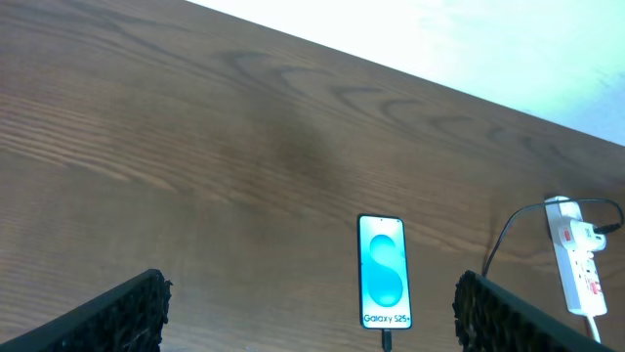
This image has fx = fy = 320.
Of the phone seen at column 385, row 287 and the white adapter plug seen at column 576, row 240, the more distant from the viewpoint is the white adapter plug.
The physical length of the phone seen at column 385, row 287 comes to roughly 160 millimetres.
